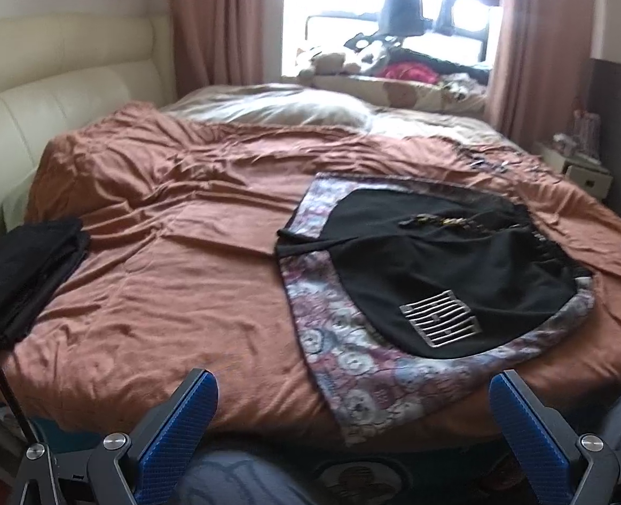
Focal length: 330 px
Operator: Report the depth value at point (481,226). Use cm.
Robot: 55.6
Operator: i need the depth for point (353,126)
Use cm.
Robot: 118.5
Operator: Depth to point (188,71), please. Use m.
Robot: 1.602
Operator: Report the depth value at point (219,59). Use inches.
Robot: 61.0
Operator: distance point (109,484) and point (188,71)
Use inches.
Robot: 79.3
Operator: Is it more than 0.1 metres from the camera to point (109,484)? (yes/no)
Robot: no
